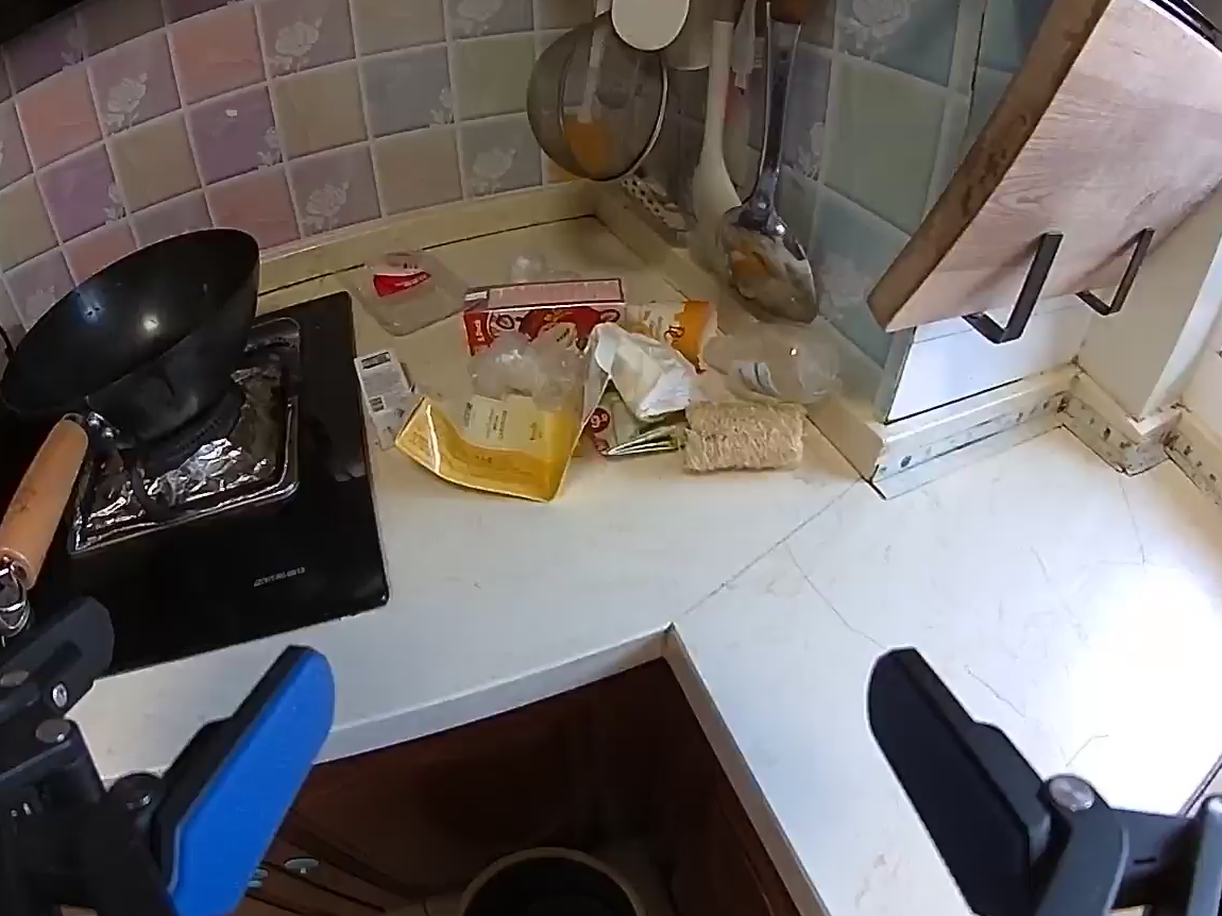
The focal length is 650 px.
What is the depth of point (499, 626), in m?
0.368
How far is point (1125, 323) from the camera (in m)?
0.422
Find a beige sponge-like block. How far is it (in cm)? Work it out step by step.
Location: (731, 436)
Endpoints: (686, 436), (802, 436)
Apparent span = 802 - 686 = 116 px
Real span ≈ 7.9 cm
Distance = focal length · real span / apparent span = 650 · 7.9 / 116 = 44.3 cm
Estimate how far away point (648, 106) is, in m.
0.437
